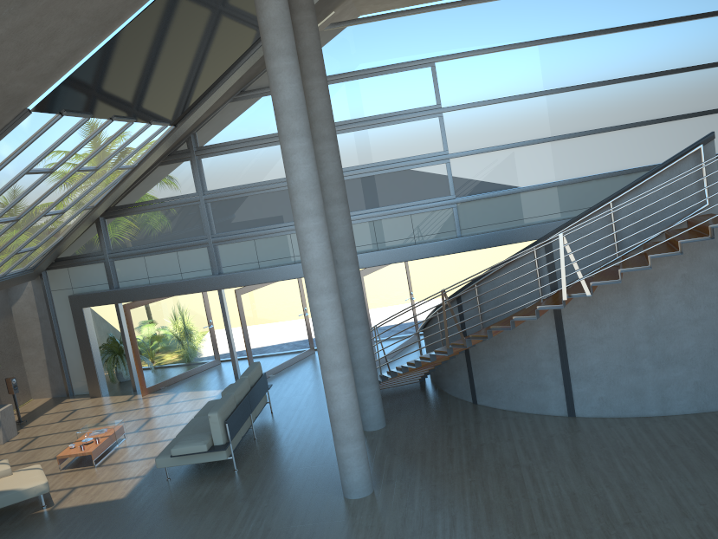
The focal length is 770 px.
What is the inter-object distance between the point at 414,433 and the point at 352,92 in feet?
22.8

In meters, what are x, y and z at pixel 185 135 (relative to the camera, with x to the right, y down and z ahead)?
(-3.45, -2.67, 15.35)

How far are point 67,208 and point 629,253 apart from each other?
965cm

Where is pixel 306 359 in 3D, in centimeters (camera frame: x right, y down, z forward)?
(-116, 197, 1694)

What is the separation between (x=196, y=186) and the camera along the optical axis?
15.6 metres

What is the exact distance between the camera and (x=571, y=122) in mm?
14951

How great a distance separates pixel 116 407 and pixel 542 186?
9.60m

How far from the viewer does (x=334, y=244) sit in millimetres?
11309

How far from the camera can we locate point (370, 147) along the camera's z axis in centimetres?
1502

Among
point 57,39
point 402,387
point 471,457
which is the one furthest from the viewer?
point 402,387

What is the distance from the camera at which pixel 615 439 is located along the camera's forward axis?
32.0ft

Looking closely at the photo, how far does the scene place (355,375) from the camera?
11601 mm

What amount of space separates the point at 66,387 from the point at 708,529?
1403 centimetres

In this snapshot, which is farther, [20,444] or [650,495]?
[20,444]

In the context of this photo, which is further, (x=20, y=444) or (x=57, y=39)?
(x=20, y=444)

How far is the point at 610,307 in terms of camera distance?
10.2m

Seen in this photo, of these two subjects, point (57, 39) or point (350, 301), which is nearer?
point (57, 39)

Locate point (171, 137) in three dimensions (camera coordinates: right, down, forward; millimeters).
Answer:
(-3451, -2438, 14222)

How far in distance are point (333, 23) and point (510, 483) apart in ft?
31.0

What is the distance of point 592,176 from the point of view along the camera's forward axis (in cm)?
1506

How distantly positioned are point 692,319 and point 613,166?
19.3 ft

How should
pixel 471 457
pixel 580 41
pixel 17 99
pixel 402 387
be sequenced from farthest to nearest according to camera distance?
pixel 580 41 > pixel 402 387 > pixel 471 457 > pixel 17 99

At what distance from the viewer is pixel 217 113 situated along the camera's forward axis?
602 inches
